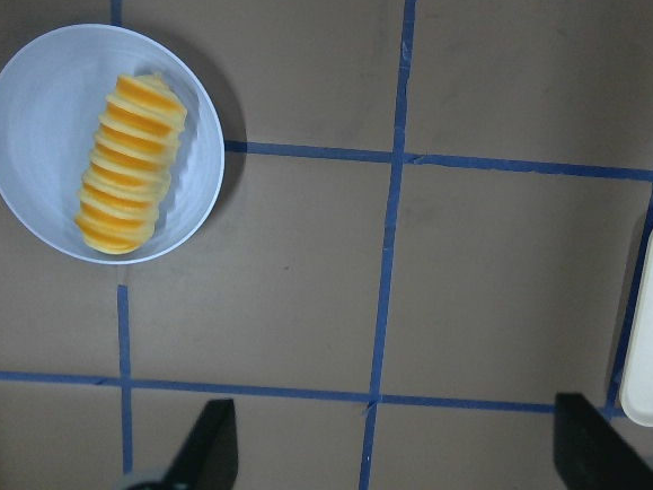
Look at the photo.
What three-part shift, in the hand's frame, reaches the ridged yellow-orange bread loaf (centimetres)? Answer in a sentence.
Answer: To land the fingertips on the ridged yellow-orange bread loaf, translate the gripper 19.6 cm to the left, 6.0 cm up and 27.2 cm forward.
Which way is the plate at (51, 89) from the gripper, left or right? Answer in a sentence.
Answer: To bring the tool in line with the plate at (51, 89), nudge it left.
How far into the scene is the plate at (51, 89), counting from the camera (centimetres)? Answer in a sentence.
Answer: The distance between the lens and the plate at (51, 89) is 44.9 cm.
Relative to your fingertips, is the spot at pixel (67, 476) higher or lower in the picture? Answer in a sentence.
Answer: In the picture, the spot at pixel (67, 476) appears lower than the fingertips.
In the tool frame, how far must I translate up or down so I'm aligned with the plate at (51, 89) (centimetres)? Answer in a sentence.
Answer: The TCP, moving up or down in the end effector's frame to center on the plate at (51, 89), needs to go 13.6 cm up.
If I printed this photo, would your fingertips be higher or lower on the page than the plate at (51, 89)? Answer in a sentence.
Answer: In the photo, the fingertips appear lower than the plate at (51, 89).
